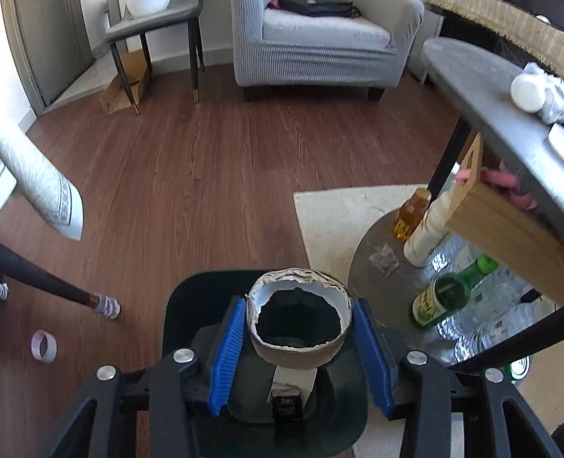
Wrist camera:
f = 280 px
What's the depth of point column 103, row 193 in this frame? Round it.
Maybe 78 centimetres.

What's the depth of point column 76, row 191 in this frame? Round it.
Maybe 32 centimetres.

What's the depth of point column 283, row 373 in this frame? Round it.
Maybe 46 centimetres.

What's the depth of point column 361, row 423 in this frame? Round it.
Maybe 22 centimetres.

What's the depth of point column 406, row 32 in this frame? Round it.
Maybe 75 centimetres.

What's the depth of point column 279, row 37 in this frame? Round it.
Maybe 78 centimetres.

